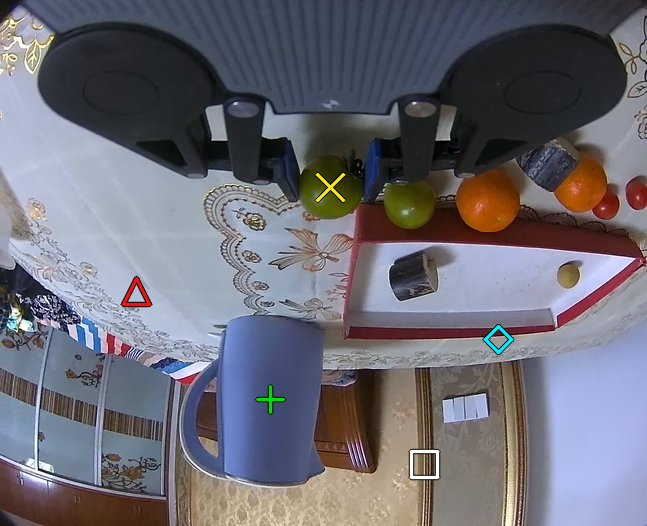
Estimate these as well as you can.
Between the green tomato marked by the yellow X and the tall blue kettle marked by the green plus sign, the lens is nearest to the green tomato.
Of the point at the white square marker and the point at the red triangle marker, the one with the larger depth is the point at the white square marker.
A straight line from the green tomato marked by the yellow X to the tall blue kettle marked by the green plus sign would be 31 cm long.
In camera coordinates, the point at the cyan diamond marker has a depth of 47 cm.
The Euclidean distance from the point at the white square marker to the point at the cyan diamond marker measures 75 cm.
